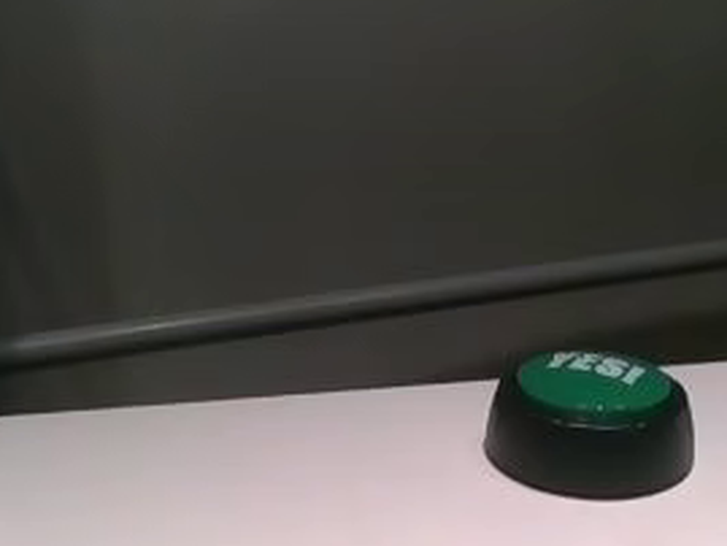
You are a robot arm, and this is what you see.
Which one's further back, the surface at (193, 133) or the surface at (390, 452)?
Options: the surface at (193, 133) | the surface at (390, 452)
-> the surface at (193, 133)
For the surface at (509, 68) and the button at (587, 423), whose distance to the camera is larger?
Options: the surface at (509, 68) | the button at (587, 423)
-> the surface at (509, 68)
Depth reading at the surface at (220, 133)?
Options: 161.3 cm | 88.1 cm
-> 88.1 cm
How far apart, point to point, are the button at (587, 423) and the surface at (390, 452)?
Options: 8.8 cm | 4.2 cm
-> 8.8 cm
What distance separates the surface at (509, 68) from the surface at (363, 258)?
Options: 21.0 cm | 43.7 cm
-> 21.0 cm
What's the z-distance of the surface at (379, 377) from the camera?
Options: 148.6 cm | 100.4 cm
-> 100.4 cm
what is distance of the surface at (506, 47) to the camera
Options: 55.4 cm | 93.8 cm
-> 93.8 cm
